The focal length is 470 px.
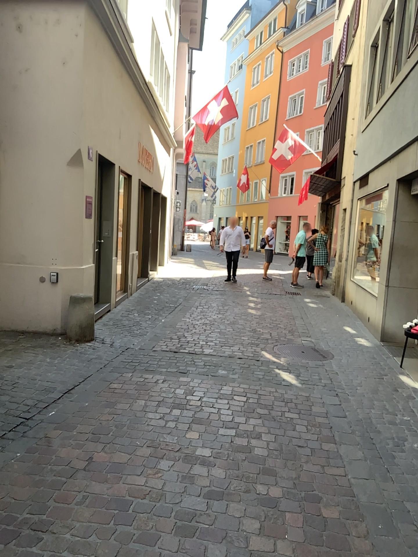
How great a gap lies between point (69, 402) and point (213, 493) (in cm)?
159

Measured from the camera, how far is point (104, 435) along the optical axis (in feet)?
10.2

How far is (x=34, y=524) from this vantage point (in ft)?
7.05

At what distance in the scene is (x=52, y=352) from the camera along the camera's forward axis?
16.0 feet

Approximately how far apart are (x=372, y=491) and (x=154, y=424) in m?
1.49

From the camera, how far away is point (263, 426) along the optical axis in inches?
135

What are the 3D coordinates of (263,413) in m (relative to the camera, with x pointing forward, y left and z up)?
(3.67, -0.42, -1.07)

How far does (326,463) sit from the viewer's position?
9.63ft

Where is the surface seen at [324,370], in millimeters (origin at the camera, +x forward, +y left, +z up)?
(4902, -1202, -977)

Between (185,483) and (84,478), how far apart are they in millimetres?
547

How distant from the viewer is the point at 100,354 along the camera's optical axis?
4.97 m

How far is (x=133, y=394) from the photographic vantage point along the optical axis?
12.8ft

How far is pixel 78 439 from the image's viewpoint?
3014mm

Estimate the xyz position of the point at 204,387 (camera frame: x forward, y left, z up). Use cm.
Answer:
(418, 5, -99)

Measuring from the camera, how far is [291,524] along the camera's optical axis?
7.52ft
